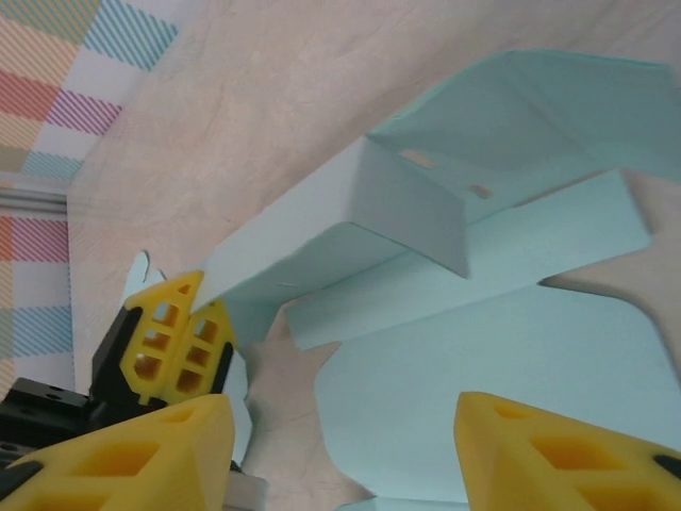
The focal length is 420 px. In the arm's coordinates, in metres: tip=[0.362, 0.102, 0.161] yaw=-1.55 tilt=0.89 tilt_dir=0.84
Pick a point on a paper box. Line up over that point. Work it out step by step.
Paper box: pixel (426, 213)
Spot straight below the gripper: (548, 349)
Error right in the picture ≈ -0.009 m
Error up in the picture ≈ 0.054 m
Picture right, in the arm's axes = (cos(yaw), sin(yaw)) = (cos(-1.55), sin(-1.55)) = (0.021, -1.000)
Picture up, in the arm's axes = (-sin(yaw), cos(yaw)) = (1.000, 0.021)
Move = error right × picture right + error up × picture up = -0.009 × (0.021, -1.000) + 0.054 × (1.000, 0.021) = (0.054, 0.010) m
New position = tip + move = (0.362, 0.102) + (0.054, 0.010) = (0.416, 0.112) m
Length of the move = √(0.054² + 0.010²) = 0.055 m
Already lined up (within 0.02 m)? 0.055 ≥ 0.02, so no
